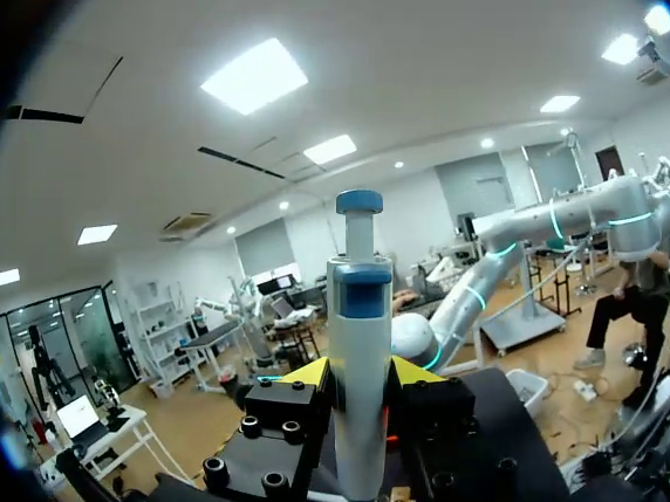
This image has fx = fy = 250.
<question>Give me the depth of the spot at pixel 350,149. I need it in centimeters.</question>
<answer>321 centimeters</answer>
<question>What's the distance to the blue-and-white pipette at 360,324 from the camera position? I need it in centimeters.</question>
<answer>8 centimeters</answer>
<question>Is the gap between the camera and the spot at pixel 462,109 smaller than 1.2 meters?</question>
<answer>No</answer>
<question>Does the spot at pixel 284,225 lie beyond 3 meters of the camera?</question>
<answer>Yes</answer>
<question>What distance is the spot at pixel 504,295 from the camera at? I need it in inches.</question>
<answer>120 inches</answer>
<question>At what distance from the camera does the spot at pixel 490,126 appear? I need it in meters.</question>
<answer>3.12 meters</answer>
